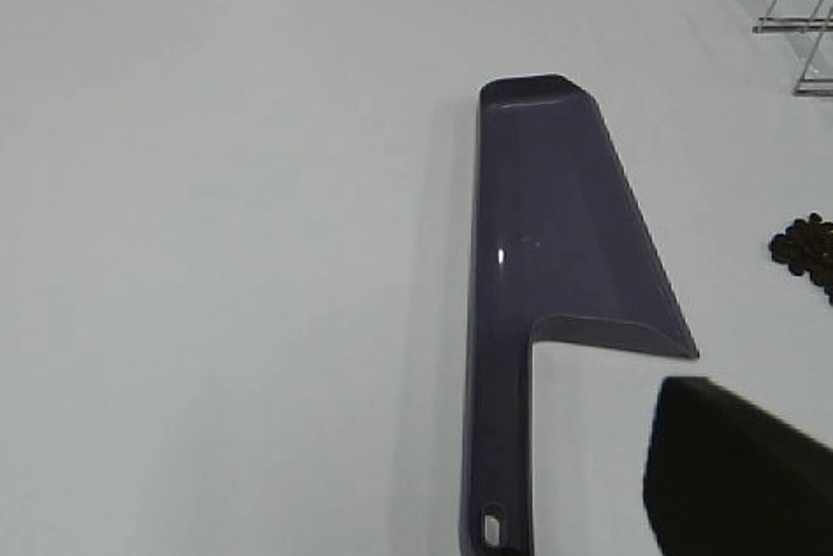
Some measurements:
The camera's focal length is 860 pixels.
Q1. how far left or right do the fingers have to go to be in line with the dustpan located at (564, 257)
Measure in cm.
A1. Roughly 16.4 centimetres right for the dustpan located at (564, 257).

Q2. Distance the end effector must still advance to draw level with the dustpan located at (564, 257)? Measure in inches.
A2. 14.6 inches.

